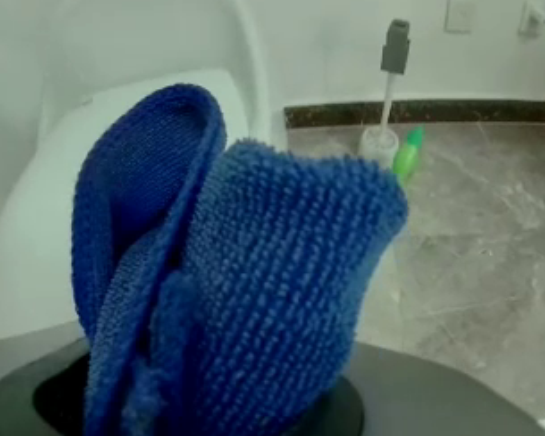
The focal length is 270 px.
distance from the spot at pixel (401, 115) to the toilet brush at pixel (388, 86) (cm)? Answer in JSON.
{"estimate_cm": 30.0}
